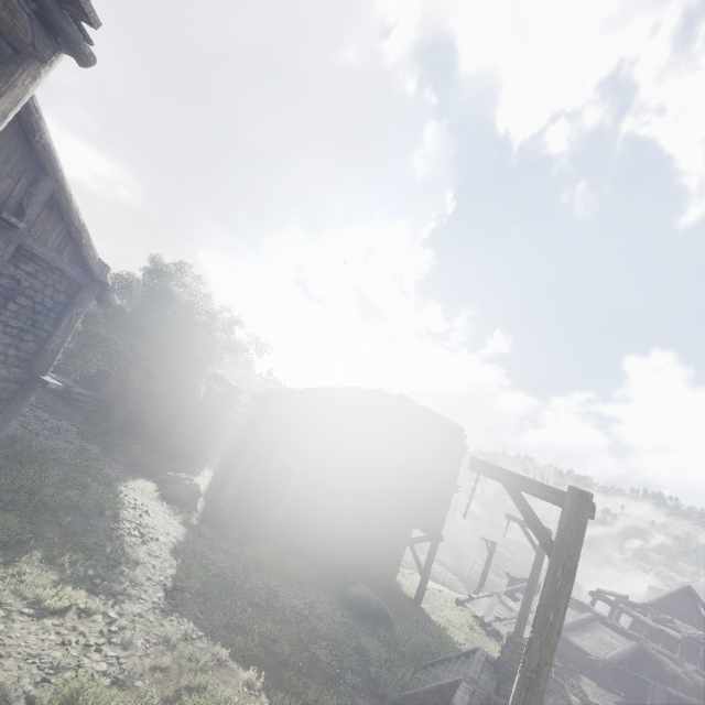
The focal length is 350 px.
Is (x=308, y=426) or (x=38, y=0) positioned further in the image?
(x=308, y=426)

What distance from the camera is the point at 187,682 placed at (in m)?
7.22

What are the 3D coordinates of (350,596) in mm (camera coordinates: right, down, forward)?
(-71, 10415, 15047)

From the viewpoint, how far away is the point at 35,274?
8.42m

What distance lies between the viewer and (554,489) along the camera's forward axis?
4641 mm

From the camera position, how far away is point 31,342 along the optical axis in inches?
351

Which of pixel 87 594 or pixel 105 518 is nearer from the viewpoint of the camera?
pixel 87 594

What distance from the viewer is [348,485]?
18.5 m

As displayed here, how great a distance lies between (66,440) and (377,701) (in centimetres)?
1623

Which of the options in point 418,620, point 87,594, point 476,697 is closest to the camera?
point 87,594

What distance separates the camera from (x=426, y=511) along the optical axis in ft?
67.4

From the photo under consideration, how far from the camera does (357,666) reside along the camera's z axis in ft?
35.2

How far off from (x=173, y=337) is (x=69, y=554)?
13263mm

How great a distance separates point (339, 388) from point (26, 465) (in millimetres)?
14479

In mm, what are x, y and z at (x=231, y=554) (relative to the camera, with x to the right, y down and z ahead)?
(-4980, 8346, 14555)

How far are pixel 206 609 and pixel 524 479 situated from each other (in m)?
10.1

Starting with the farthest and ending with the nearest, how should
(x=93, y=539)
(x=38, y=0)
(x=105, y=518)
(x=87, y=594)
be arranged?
(x=105, y=518), (x=93, y=539), (x=87, y=594), (x=38, y=0)

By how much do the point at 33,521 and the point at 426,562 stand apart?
60.7 ft

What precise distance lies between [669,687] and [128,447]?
29.6m

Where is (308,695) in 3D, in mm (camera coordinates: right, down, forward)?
(-1056, 8327, 8555)

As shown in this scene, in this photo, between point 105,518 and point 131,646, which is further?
point 105,518

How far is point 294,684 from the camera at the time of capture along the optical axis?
8727mm

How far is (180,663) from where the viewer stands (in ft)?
25.2
